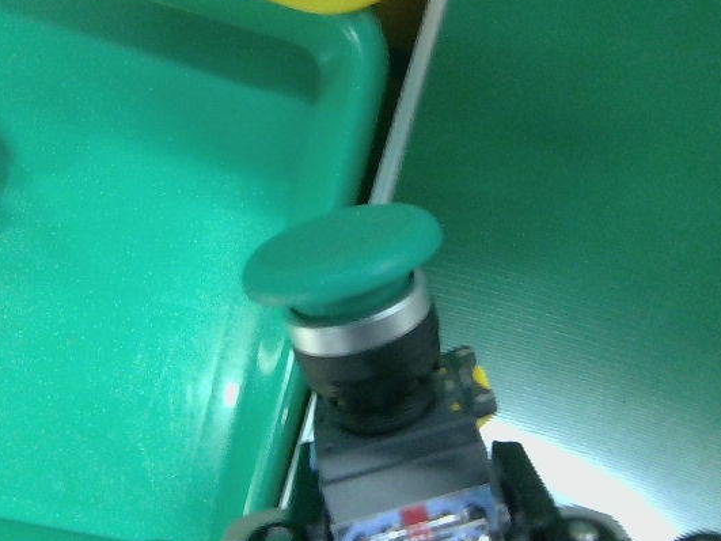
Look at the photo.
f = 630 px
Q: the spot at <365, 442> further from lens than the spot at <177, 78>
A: Nope.
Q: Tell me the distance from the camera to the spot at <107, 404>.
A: 25.0 cm.
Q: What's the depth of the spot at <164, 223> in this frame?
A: 23.6 cm.
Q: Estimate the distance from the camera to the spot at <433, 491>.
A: 12.4 cm.
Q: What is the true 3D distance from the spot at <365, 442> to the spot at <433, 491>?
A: 1.6 cm.
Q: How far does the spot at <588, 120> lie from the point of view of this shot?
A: 17.1 cm.
